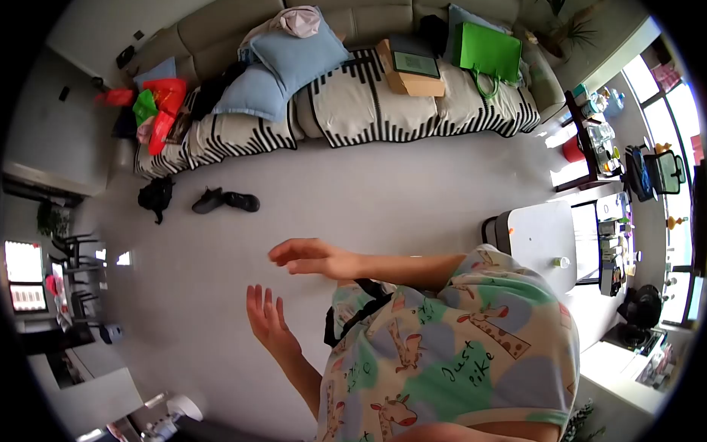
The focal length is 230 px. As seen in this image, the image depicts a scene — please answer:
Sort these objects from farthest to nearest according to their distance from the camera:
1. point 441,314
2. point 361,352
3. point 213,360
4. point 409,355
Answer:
point 213,360
point 361,352
point 441,314
point 409,355

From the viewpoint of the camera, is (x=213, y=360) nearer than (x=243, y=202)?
No

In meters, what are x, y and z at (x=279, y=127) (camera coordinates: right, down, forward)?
(-0.414, -0.522, 1.186)

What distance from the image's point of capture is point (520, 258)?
3.485 ft

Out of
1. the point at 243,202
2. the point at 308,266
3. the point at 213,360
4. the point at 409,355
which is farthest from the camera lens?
the point at 213,360

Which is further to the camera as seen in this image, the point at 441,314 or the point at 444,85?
the point at 444,85

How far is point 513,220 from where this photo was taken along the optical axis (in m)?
1.022

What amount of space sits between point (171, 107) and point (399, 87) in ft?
5.144

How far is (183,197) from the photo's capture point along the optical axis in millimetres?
1558

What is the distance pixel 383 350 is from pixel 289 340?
0.193m

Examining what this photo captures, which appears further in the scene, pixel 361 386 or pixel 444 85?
pixel 444 85

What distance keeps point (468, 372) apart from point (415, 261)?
0.223 metres

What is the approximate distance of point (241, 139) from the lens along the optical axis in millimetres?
1236

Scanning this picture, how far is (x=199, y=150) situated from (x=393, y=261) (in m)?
1.463

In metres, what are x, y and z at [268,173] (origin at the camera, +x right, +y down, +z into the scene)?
(-0.596, -0.332, 1.535)

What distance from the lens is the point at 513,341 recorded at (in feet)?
0.477

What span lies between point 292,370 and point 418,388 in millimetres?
269

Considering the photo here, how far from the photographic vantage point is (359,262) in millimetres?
357

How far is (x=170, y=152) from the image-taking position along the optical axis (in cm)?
120.6

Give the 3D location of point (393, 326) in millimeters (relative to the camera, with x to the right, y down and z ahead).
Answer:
(51, 135, 273)

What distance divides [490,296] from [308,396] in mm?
373

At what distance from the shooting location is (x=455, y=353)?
185 mm

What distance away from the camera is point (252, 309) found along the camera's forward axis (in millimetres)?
377
